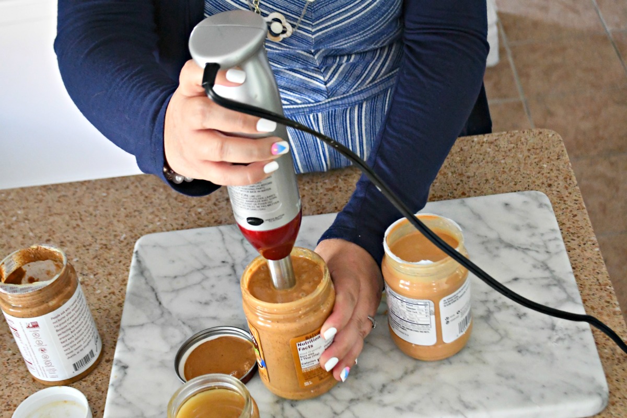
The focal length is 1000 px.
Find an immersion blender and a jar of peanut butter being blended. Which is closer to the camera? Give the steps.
Immersion blender: at (260, 91), depth ≈ 78.4 cm
Jar of peanut butter being blended: at (290, 325), depth ≈ 89.5 cm
Depths: 78.4 < 89.5
Closer to the camera: immersion blender
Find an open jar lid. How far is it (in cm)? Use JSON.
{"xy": [217, 354], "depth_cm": 100.3}
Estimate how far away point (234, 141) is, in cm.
82.4
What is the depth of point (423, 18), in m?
1.113
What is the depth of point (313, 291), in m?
0.909
